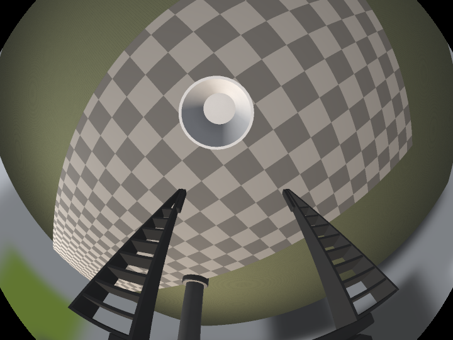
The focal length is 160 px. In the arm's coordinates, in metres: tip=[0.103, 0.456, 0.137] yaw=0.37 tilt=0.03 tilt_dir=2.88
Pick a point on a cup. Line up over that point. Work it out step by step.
Cup: pixel (216, 113)
Going straight down, the gripper lands at: (231, 142)
Gap right in the image ≈ -0.023 m
Gap up in the image ≈ 0.045 m
Image right, in the arm's axes = (cos(yaw), sin(yaw)) = (cos(0.37), sin(0.37)) = (0.932, 0.362)
Image up, in the arm's axes = (-sin(yaw), cos(yaw)) = (-0.362, 0.932)
Move = gap right × image right + gap up × image up = -0.023 × (0.932, 0.362) + 0.045 × (-0.362, 0.932) = (-0.038, 0.034) m
Target = tip + move = (0.103, 0.456) + (-0.038, 0.034) = (0.065, 0.490) m
Distance to move = √((-0.038)² + 0.034²) = 0.051 m
Lined up to begin with (within 0.02 m)? 0.051 ≥ 0.02, so no
